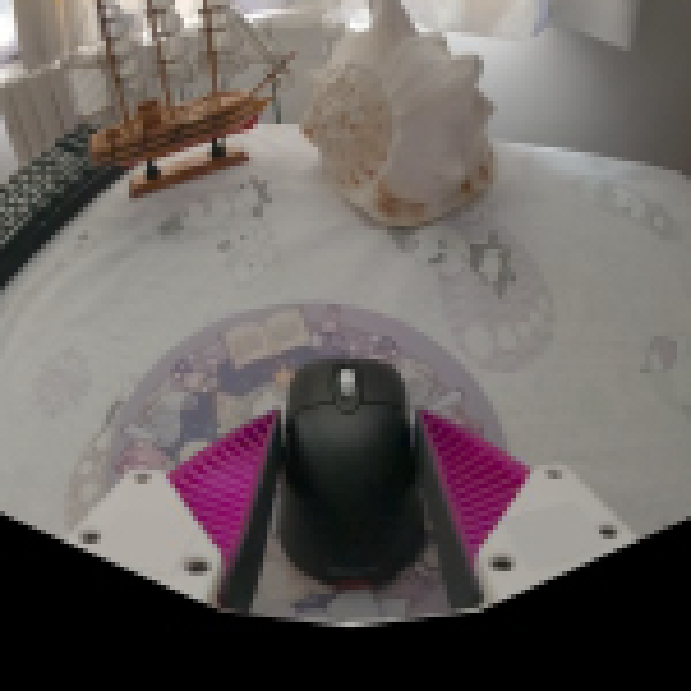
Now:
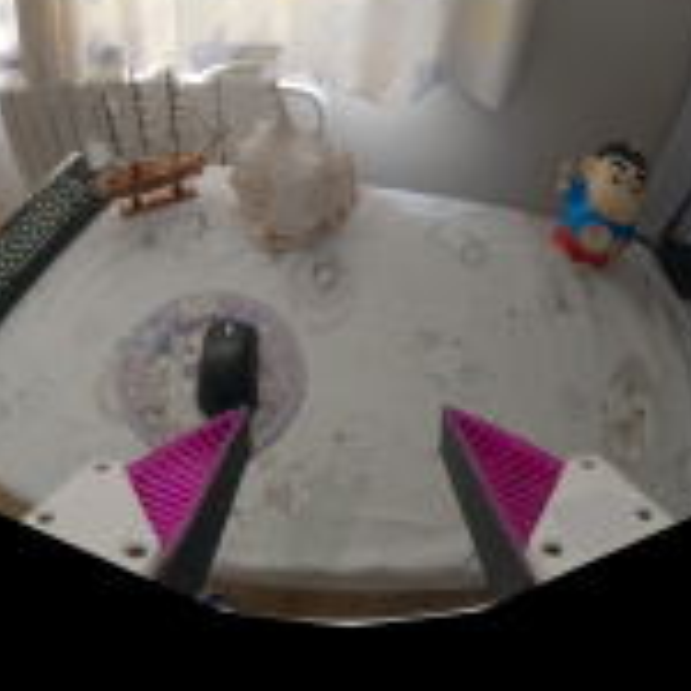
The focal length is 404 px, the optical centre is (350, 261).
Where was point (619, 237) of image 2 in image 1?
out of view
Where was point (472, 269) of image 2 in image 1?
[669, 242]
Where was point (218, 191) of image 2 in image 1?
[282, 151]
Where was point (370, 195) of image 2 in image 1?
[506, 150]
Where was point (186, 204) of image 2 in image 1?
[231, 173]
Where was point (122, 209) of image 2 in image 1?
[131, 185]
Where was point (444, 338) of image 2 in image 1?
[681, 345]
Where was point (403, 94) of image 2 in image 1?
[524, 20]
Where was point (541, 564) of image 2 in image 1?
on the gripper
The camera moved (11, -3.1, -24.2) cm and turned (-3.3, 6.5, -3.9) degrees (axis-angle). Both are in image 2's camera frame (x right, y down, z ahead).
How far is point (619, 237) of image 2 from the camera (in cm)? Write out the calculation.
In image 1: out of view, so can't triangulate
Depth ≈ 56.2 cm
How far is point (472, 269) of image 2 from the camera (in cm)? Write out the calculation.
In image 1: (669, 242)
Lens distortion: too large to triangulate
Depth ≈ 59.6 cm
